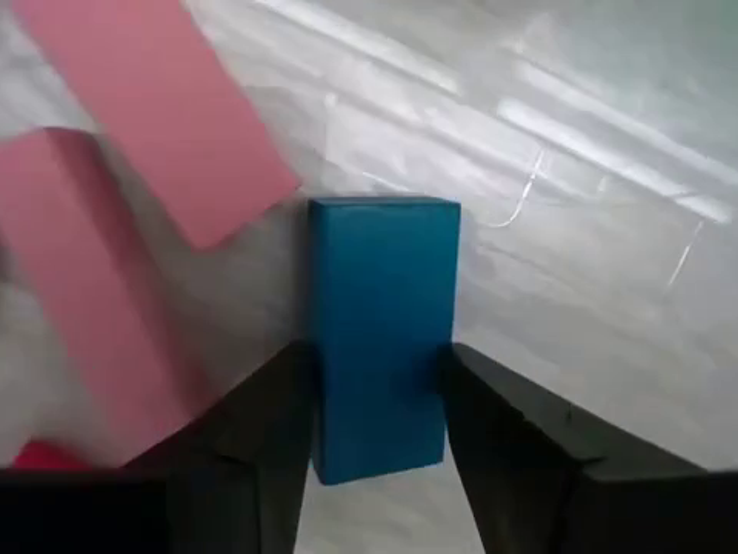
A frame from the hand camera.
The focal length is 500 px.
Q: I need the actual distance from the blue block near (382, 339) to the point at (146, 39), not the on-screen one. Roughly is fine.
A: 7 cm
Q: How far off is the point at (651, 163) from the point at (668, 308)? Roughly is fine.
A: 4 cm
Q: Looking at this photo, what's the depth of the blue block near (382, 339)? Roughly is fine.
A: 10 cm
